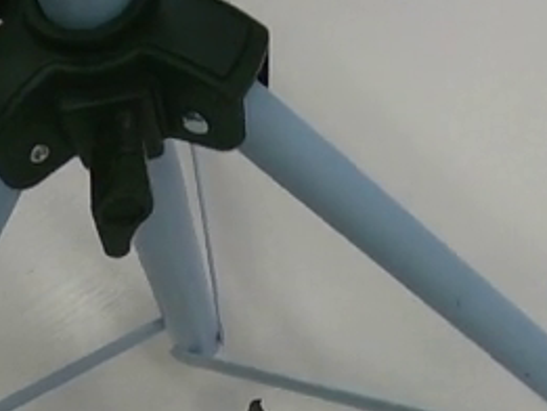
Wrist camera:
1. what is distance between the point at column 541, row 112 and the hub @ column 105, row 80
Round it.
31 cm.
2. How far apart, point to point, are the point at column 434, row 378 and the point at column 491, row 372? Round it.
2 cm.
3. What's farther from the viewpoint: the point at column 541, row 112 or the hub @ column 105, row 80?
The point at column 541, row 112.
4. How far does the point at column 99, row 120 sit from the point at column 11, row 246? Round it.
26 cm.
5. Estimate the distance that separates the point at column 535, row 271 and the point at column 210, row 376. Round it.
15 cm.
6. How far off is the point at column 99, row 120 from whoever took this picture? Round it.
16 cm.
